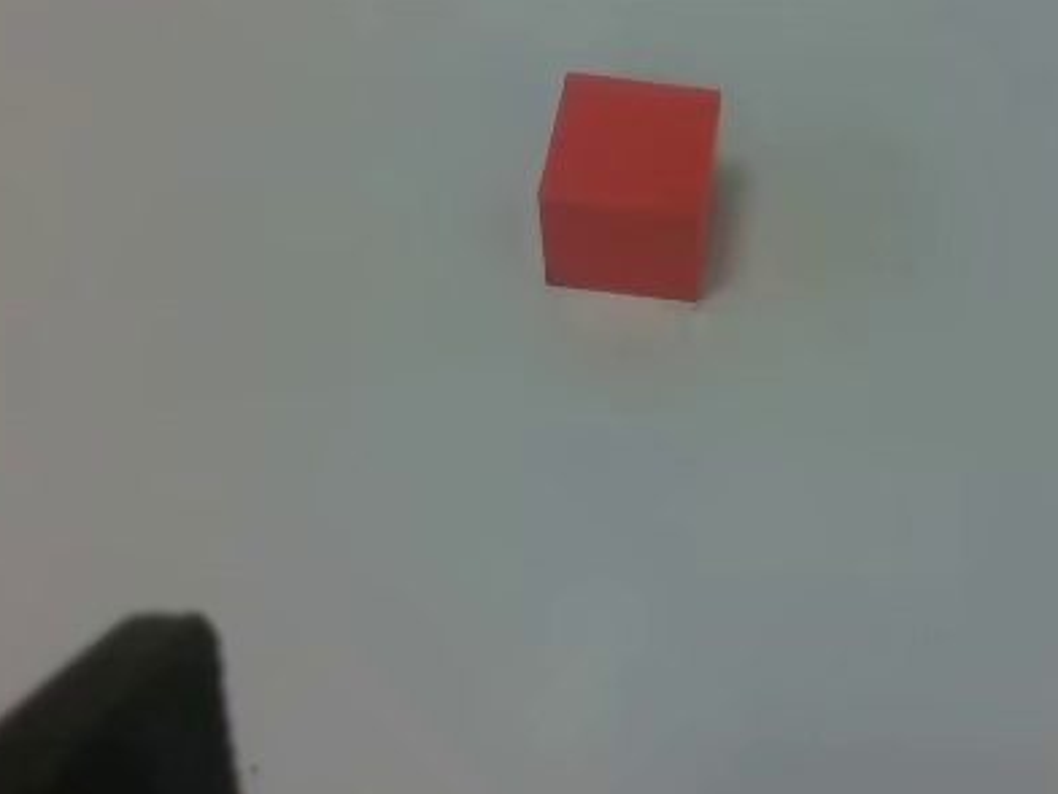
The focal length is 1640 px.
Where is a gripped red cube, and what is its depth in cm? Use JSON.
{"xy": [627, 182], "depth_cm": 38.5}
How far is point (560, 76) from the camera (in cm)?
46.6
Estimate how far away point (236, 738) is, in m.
0.346
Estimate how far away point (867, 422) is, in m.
0.399
